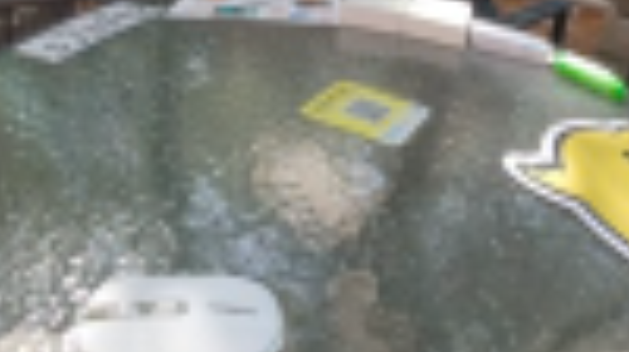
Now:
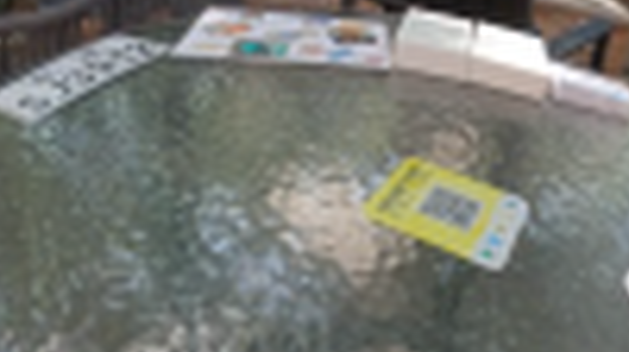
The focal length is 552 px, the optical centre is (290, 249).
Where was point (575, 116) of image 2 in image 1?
[494, 62]
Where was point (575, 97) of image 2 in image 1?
[493, 46]
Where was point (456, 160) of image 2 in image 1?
[378, 84]
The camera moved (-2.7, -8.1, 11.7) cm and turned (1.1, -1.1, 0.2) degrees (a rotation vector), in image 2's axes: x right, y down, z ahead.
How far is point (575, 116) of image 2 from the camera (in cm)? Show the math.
Same point in image 1: (494, 62)
Lens distortion: too large to triangulate
Estimated depth ≈ 45.0 cm
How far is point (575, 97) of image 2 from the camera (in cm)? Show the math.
Same point in image 1: (493, 46)
Lens distortion: too large to triangulate
Estimated depth ≈ 46.7 cm
